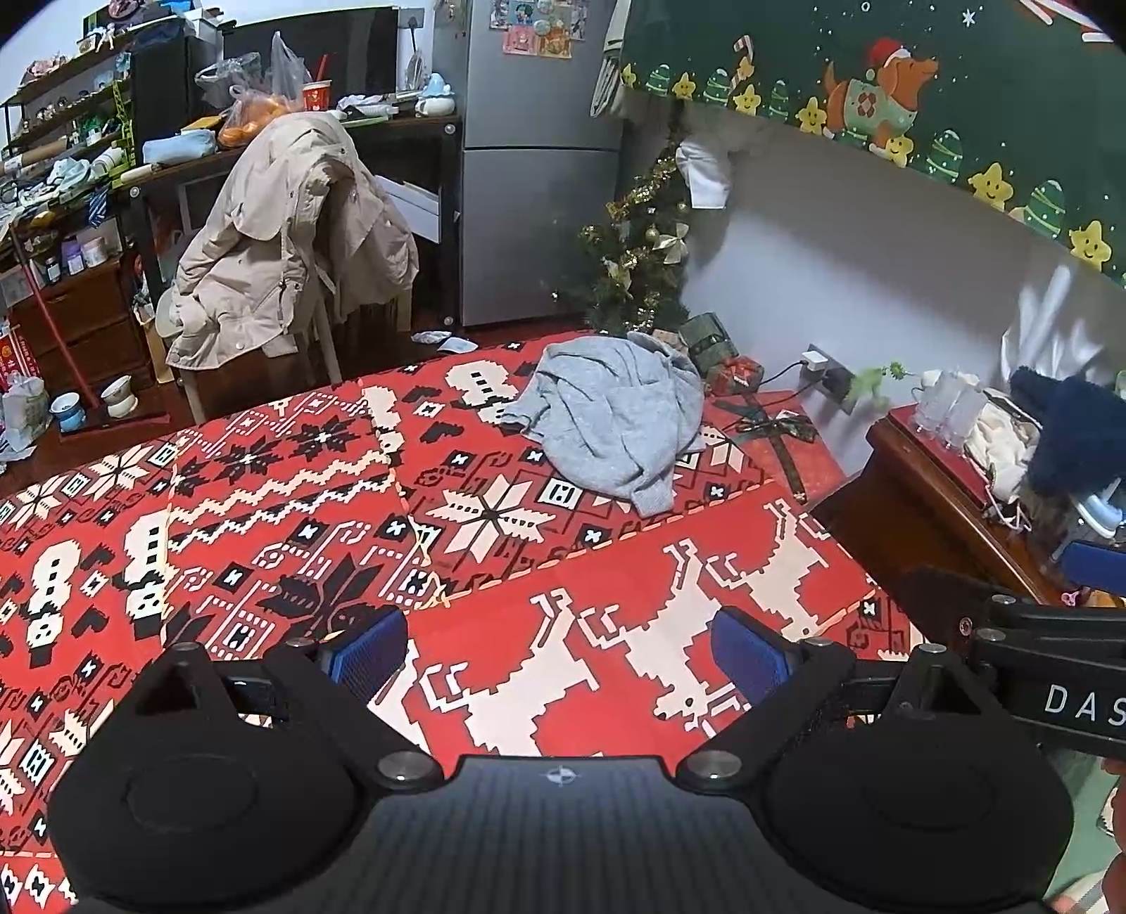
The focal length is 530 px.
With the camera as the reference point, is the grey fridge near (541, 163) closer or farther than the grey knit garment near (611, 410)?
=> farther
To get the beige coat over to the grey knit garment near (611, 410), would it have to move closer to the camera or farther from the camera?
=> closer
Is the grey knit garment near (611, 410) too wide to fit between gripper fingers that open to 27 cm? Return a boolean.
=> false
